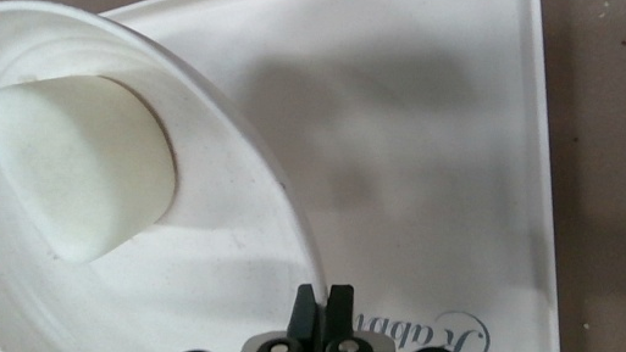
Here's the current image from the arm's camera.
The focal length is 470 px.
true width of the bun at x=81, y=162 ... 52mm
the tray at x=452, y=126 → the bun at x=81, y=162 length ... 133mm
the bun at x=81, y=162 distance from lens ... 152mm
